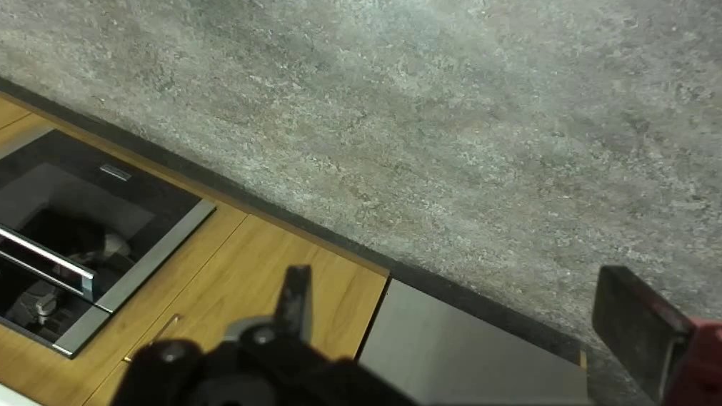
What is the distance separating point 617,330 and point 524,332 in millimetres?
1717

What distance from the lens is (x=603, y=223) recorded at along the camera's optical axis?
4.763 ft

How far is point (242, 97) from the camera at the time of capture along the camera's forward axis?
61.40 inches

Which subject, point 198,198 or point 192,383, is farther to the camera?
point 198,198

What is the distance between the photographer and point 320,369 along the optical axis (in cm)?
9.6

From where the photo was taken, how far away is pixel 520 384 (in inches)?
57.12

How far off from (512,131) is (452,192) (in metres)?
0.256

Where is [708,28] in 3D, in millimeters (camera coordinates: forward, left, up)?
(1111, -715, 358)

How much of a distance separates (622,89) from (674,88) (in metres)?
0.103

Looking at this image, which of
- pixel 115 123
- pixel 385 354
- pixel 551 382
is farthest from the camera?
pixel 115 123

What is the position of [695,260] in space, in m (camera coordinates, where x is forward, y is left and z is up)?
(1.431, -0.899, -0.157)

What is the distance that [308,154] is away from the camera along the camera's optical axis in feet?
5.315

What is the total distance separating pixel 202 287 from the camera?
1.335 meters

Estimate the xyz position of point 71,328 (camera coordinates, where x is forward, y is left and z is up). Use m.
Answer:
(1.109, 0.625, -0.272)

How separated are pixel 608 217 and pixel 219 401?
1498mm

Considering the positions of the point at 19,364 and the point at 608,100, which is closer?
the point at 19,364

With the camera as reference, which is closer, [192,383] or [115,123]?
[192,383]

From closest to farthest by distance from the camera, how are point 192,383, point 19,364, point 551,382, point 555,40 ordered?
point 192,383 < point 19,364 < point 555,40 < point 551,382

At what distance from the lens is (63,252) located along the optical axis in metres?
1.241

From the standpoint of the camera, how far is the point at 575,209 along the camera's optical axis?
145.2cm

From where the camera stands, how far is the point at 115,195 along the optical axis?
144.3 centimetres

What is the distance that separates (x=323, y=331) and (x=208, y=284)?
32.6cm

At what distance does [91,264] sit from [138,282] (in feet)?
0.392
